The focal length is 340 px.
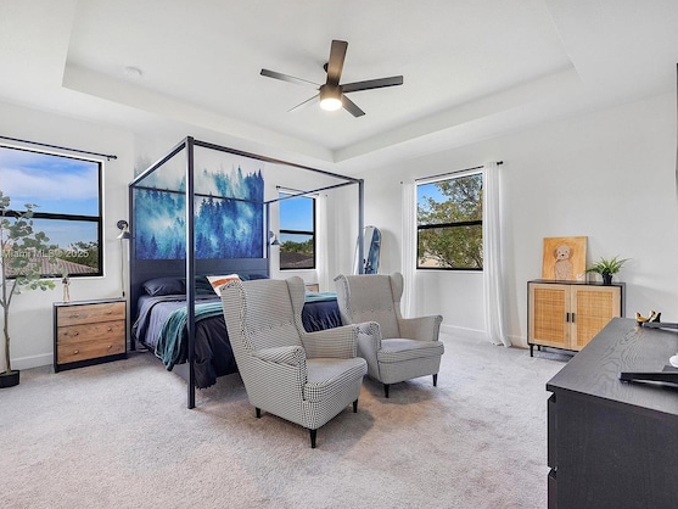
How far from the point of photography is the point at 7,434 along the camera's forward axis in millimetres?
2180

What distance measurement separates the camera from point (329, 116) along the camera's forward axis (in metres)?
4.38

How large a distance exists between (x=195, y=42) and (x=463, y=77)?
2.53m

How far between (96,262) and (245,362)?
2794 mm

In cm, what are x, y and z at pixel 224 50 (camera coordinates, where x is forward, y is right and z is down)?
(293, -100, -176)

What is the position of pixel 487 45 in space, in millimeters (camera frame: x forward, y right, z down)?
(2986, 1250, -1769)

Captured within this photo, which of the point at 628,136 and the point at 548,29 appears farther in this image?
the point at 628,136

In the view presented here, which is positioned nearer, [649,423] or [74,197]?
[649,423]

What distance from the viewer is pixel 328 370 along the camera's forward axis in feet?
7.62

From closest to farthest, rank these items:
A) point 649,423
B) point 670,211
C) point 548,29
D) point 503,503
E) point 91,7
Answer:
1. point 649,423
2. point 503,503
3. point 91,7
4. point 548,29
5. point 670,211

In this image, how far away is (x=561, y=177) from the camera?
4194mm

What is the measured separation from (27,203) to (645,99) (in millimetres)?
6467

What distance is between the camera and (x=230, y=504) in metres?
1.60

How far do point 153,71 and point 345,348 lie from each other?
3.12 m

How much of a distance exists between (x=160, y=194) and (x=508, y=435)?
450 cm

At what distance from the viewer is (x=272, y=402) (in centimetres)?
227

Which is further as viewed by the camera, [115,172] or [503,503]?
[115,172]

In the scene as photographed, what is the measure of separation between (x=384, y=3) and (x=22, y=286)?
430 centimetres

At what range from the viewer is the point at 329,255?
656 centimetres

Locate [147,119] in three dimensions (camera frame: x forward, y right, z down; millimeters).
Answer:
(3788, -2164, -1518)

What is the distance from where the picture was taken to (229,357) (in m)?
2.78

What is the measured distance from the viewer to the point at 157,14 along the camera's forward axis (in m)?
2.47

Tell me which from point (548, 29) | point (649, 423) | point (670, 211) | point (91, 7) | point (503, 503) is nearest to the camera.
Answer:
point (649, 423)
